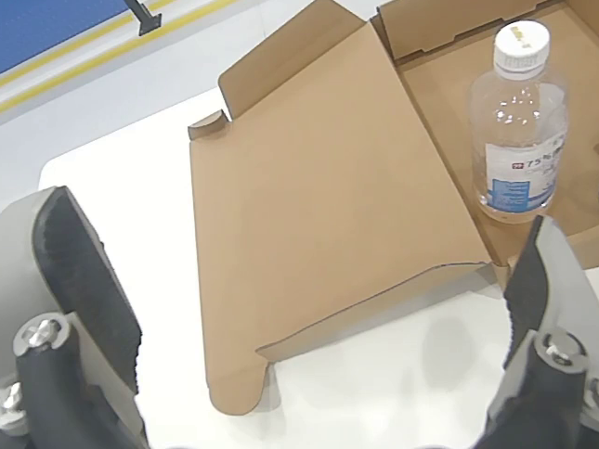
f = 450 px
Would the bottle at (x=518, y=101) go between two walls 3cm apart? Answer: no
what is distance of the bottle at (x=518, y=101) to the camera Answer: approximately 27.8cm
